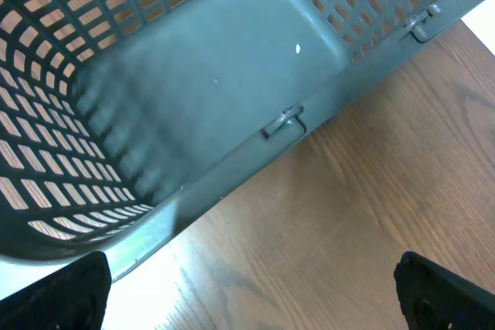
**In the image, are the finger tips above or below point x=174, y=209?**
In the image, the finger tips are below point x=174, y=209.

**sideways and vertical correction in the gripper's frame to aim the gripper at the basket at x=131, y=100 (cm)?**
The gripper should go 17.4 cm left and 3.2 cm down.

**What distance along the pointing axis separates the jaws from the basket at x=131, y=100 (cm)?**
Estimated 35.7 cm.

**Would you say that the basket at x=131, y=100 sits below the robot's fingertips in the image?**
No.

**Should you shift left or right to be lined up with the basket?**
Confirmed: left.

